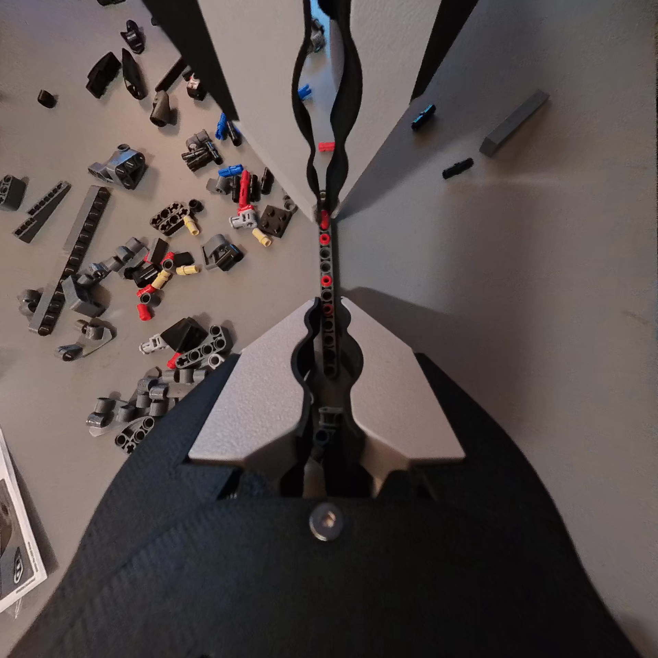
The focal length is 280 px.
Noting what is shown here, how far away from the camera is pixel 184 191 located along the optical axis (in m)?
0.181

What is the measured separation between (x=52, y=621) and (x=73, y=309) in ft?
0.554

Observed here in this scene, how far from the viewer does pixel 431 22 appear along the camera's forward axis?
0.075 meters

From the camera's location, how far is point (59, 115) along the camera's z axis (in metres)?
0.206

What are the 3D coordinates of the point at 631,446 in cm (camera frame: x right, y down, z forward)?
(13.7, 5.3, 12.5)

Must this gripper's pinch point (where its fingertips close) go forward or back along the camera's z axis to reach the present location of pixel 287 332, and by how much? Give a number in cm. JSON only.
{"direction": "back", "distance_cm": 4.7}

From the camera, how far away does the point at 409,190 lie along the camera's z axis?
160mm

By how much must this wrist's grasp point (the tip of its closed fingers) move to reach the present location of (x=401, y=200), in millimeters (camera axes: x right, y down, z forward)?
(42, -59, 8)

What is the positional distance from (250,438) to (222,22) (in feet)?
0.336

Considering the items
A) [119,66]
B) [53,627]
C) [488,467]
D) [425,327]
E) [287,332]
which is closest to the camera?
[53,627]

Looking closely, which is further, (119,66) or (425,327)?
(119,66)

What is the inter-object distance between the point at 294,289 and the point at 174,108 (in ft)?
0.531

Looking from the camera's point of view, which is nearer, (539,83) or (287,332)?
(287,332)

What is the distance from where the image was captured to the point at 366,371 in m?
0.087

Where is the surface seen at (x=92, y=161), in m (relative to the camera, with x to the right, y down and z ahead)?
(-0.167, -0.118, 0.195)

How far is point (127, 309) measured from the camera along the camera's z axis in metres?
0.171

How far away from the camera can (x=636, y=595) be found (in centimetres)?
11.6

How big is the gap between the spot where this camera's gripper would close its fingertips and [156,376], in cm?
10.9

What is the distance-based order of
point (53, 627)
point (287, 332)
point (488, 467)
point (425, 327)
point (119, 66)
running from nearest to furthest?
point (53, 627), point (488, 467), point (287, 332), point (425, 327), point (119, 66)

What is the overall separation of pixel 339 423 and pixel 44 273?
21.7 centimetres

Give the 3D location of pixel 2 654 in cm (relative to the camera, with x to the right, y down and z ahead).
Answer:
(-17.1, 17.1, 14.5)

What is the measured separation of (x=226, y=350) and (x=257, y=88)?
11.5cm

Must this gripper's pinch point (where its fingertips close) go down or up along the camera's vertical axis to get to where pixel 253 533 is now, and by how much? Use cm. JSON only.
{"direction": "down", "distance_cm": 5.1}

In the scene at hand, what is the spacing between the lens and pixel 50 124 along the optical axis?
20.6 centimetres

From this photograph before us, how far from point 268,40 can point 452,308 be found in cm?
12.7

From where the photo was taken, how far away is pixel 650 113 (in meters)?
0.148

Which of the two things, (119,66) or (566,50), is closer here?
(566,50)
